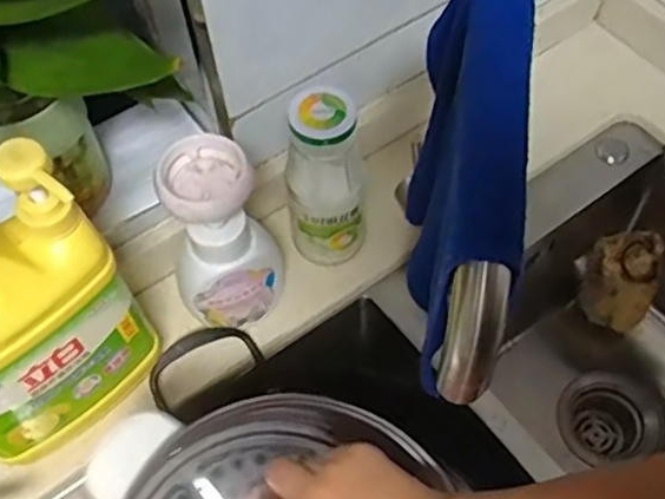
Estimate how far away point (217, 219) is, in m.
0.51
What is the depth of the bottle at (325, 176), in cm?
57.1
